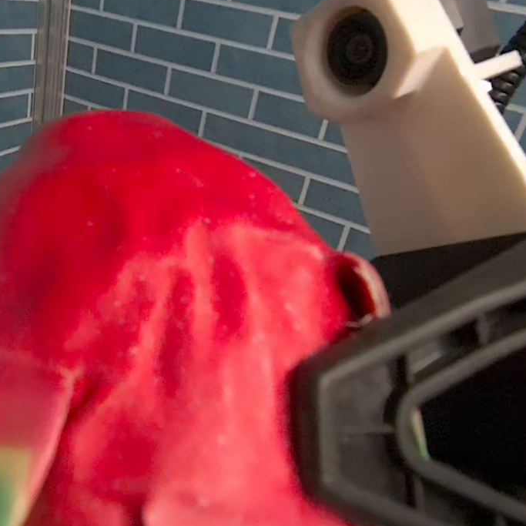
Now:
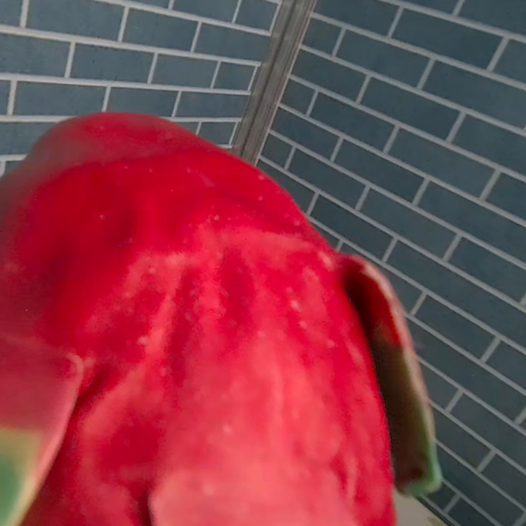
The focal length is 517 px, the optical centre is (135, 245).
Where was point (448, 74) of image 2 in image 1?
[198, 10]
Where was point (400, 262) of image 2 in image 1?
hidden
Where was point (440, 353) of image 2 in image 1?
hidden
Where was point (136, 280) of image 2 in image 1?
moved
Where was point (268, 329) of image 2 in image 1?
moved
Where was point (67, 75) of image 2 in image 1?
out of view
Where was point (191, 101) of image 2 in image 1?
out of view
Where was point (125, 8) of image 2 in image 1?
out of view
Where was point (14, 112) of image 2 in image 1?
out of view
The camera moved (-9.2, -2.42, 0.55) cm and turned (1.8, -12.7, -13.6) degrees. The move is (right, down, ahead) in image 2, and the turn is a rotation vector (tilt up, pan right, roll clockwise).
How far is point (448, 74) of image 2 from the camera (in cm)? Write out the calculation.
In image 1: (198, 10)
Lens distortion: small, but non-square pixels can throw off triangulation
Depth by eye ≈ 62.6 cm
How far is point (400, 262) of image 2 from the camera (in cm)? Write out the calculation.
In image 1: hidden, so can't triangulate
Depth by eye ≈ 70.0 cm
